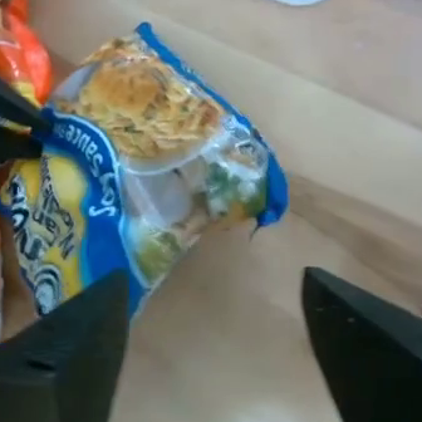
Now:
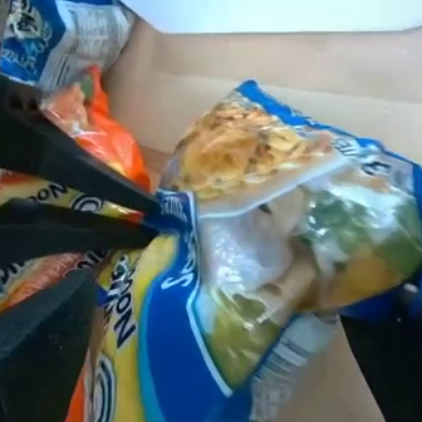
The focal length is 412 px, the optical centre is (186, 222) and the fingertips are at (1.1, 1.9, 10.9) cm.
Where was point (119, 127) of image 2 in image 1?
[35, 40]
